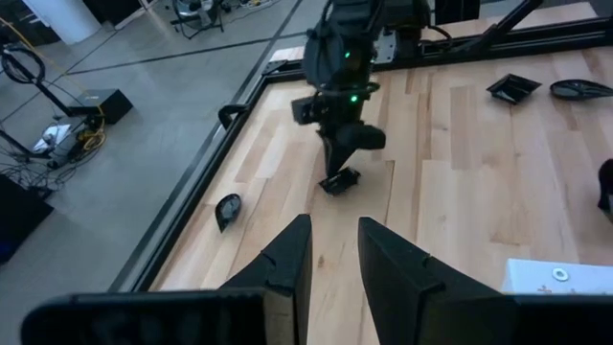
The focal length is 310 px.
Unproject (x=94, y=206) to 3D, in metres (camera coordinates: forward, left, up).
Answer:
(2.198, 1.537, -0.223)

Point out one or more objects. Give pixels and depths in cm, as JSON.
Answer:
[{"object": "plate", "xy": [338, 180], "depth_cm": 50.8}]

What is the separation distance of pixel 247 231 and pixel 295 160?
16.6 cm

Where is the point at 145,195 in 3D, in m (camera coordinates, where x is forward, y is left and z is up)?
(2.116, 1.125, -0.141)

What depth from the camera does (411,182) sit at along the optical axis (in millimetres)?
487

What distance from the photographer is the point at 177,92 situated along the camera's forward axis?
3.042 metres

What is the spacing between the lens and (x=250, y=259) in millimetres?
481

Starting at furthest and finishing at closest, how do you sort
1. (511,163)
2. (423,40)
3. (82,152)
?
(82,152), (423,40), (511,163)

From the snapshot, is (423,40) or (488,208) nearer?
(488,208)

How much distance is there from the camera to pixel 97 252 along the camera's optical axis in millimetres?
1880

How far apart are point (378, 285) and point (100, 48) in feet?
19.078

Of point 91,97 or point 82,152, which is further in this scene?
point 91,97

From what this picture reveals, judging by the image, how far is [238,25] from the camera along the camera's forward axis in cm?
380.7

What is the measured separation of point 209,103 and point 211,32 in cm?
173.0

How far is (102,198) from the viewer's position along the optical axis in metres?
2.233

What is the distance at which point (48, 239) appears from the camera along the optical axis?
2103mm

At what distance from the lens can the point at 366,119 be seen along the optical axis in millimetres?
619

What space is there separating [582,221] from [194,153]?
7.373 ft
